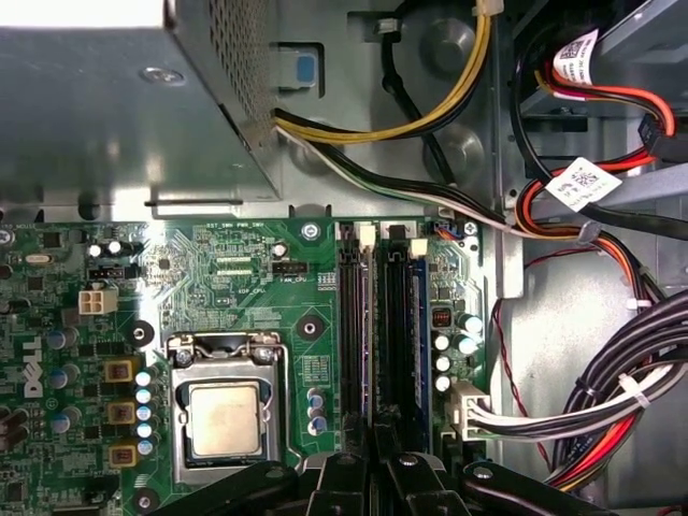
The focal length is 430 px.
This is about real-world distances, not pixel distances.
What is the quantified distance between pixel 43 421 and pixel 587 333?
26.1 cm

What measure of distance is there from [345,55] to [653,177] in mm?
144

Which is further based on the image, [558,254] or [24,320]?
[558,254]

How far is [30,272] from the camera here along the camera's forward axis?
0.605ft

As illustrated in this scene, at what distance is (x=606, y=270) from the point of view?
0.709 ft

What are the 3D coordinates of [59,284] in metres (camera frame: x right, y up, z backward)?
(-0.124, -0.009, -0.185)

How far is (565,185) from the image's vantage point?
12.9cm

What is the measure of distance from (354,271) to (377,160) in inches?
2.46

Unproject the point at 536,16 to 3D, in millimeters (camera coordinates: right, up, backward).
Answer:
(83, 105, -179)

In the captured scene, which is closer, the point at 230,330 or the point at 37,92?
the point at 37,92

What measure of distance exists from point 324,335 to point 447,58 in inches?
5.74

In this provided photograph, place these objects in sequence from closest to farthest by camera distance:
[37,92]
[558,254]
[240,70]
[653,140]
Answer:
1. [37,92]
2. [240,70]
3. [653,140]
4. [558,254]

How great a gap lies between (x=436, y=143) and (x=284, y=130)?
7.4cm

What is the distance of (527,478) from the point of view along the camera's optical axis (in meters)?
0.096

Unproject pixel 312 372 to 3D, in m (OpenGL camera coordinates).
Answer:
(-0.014, -0.049, -0.191)

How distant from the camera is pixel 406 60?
205 millimetres

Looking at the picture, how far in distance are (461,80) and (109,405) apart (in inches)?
7.43

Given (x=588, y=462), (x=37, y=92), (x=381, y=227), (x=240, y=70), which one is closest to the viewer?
(x=37, y=92)

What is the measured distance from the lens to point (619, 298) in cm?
21.8

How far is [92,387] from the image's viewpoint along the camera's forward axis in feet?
0.609

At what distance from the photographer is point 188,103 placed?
0.239 ft

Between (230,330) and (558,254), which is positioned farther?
(558,254)

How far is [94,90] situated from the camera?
6.6 centimetres
